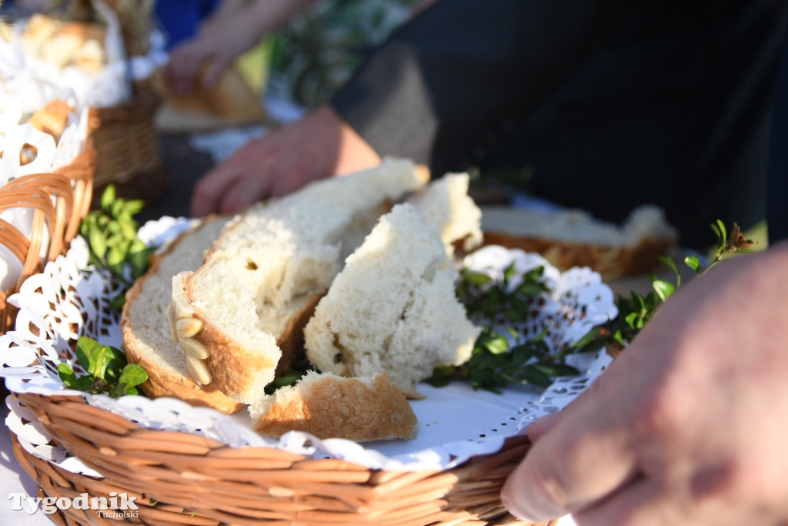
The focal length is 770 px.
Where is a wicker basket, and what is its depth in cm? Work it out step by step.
Position in the image: (128, 147)
Endpoints: (133, 198), (135, 85)
Apparent span = sqrt((135 - 133)**2 + (198 - 85)**2) = 113 px
Real span ~ 9.5 cm
Distance = focal length * real span / apparent span = 770 * 9.5 / 113 = 64.7 cm
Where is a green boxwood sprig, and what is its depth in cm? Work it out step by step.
Position in the image: (116, 239)
Endpoints: (106, 186), (122, 304)
Apparent span = sqrt((122 - 106)**2 + (304 - 186)**2) = 119 px
Real span ~ 7.5 cm
Distance = focal length * real span / apparent span = 770 * 7.5 / 119 = 48.5 cm
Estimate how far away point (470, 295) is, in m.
0.514
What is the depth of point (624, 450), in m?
0.287
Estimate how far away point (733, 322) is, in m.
0.274
